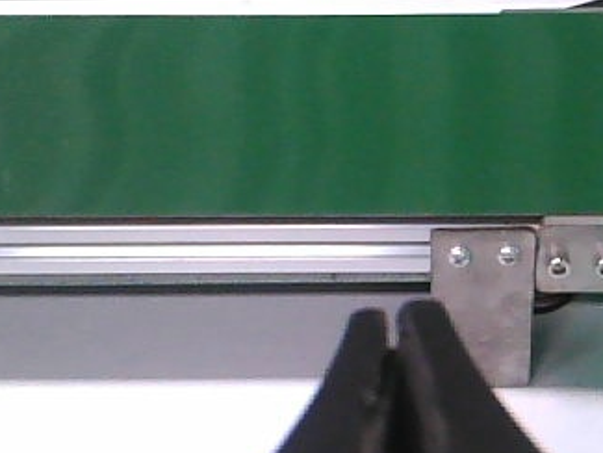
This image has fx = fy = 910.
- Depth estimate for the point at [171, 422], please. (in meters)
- Approx. 0.323m.
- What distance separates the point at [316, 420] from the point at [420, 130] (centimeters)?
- Approx. 24.9cm.
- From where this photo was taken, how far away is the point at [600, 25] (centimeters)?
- Approx. 38.3cm.
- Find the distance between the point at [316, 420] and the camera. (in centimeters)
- Approx. 8.9cm.
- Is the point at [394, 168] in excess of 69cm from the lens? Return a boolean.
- False
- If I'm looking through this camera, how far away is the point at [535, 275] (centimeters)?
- Approx. 29.0cm.
